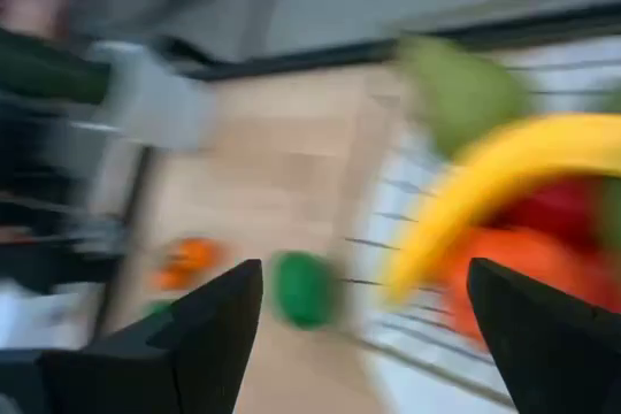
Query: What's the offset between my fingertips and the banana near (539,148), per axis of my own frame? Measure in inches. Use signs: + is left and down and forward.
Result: [-4.0, -0.7, 3.9]
